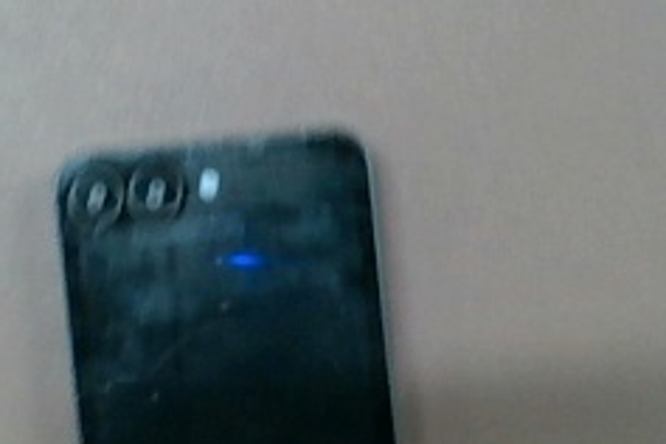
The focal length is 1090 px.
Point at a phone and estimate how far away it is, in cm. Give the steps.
Pixel: (223, 273)
Edges: (72, 335), (380, 305)
Apparent span = √((380 − 72)² + (335 − 305)²) = 309 px
Physical span ≈ 7.0 cm
Distance = focal length × physical span / apparent span = 1090 × 7.0 / 309 = 24.7 cm
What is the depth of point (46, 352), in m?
0.255
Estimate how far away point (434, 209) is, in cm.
25.2
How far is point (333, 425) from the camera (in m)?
0.248
